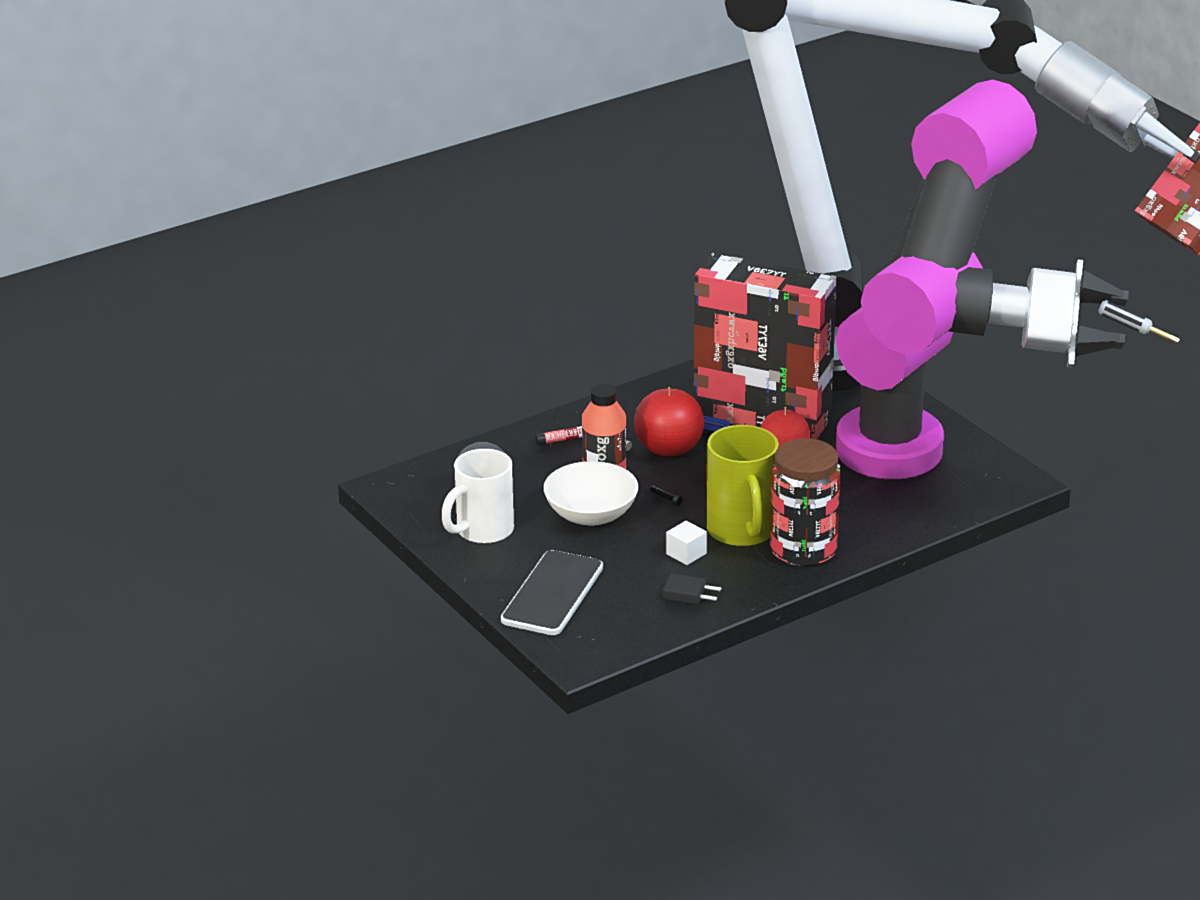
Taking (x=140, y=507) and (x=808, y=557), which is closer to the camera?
(x=808, y=557)

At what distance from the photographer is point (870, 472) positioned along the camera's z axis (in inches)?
134.38

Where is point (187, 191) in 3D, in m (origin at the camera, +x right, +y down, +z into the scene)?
(-0.784, -0.491, 5.468)

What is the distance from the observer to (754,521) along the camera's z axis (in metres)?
3.243

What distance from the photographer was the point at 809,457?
126.67 inches

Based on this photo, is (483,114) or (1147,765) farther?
(483,114)

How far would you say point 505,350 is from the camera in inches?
199.92

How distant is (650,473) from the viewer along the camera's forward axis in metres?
3.433

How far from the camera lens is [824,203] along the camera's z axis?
11.405ft

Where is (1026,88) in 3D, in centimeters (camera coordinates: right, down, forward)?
(88.5, -75.0, 596.6)

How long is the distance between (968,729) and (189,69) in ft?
6.846

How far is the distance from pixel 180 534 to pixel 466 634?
21.45 inches

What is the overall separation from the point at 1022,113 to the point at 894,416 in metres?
0.417

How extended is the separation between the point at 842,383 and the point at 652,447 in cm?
29.1

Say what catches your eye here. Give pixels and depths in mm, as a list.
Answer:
- phone (552, 592): 3213 mm
- block (686, 542): 3252 mm

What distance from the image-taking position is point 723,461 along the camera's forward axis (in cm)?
324.9

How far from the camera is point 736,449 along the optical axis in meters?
3.323

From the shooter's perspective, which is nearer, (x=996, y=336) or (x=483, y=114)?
(x=996, y=336)
